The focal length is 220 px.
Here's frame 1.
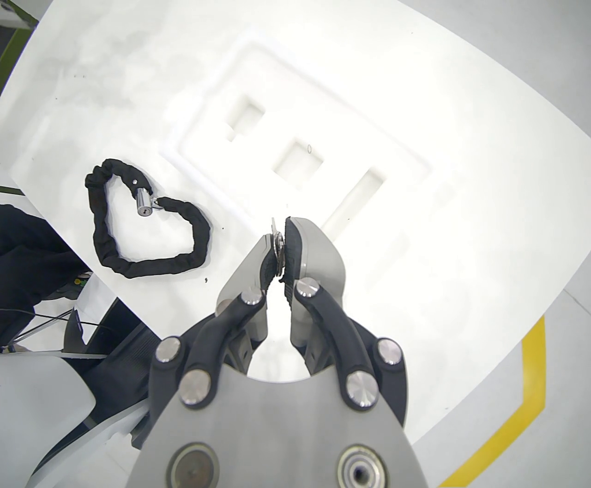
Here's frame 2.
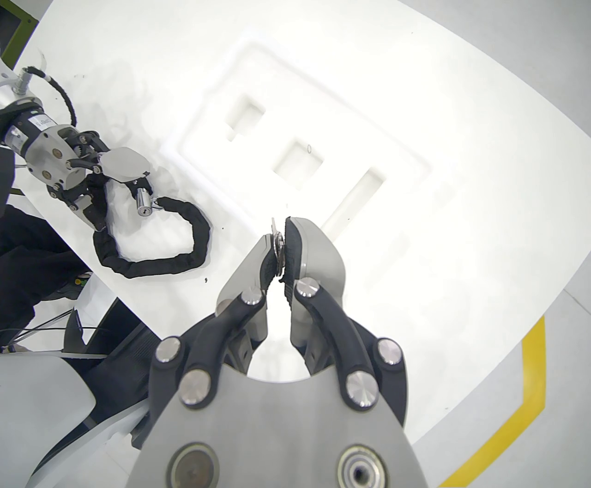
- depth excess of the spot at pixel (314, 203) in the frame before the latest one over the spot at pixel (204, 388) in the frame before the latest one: 21.0 centimeters
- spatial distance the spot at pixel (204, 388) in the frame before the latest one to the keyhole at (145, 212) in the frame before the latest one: 31.0 centimeters
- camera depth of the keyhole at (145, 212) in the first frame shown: 30.1 centimeters
